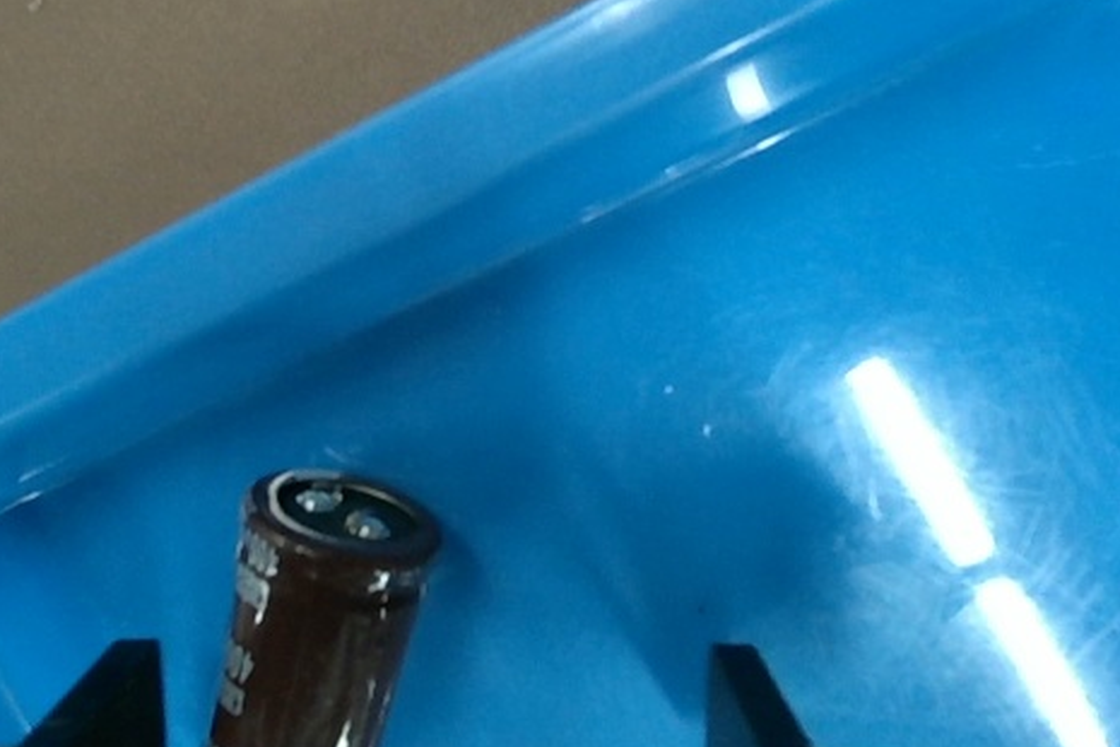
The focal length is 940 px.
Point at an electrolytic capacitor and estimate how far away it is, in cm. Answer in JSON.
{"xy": [309, 707], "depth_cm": 13.0}
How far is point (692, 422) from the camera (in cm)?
14.3
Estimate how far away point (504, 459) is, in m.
0.148
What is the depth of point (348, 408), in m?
0.150
